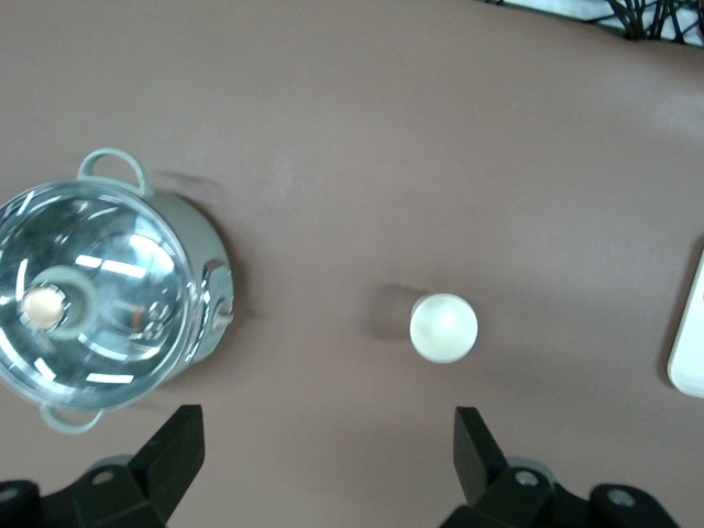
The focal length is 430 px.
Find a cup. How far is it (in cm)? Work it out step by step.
Pixel: (442, 326)
Edges: (443, 293), (443, 363)
Apparent size = 363 - 293 = 70 px
Physical size ≈ 8.1 cm
Distance from the camera = focal length * physical size / apparent size = 430 * 8.1 / 70 = 49.8 cm
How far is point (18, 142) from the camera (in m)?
0.556
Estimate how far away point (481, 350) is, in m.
0.573
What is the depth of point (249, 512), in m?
0.596
